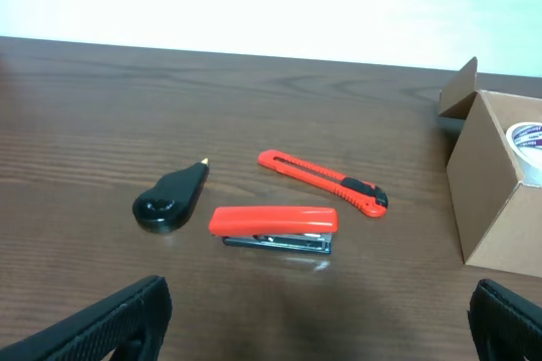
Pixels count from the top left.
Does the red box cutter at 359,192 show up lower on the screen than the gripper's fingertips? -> No.
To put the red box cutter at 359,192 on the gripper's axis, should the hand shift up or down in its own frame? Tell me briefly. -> Move down.
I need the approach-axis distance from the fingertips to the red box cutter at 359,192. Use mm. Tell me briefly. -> About 212 mm, forward only.
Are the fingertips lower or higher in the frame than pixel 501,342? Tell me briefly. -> In the frame, the fingertips appear higher than pixel 501,342.
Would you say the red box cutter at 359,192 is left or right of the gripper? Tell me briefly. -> Right, I think.
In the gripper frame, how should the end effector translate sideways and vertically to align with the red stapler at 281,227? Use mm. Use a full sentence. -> The gripper should go 29 mm to the left and 72 mm down.
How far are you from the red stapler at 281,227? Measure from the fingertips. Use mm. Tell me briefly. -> 163 mm from the fingertips.
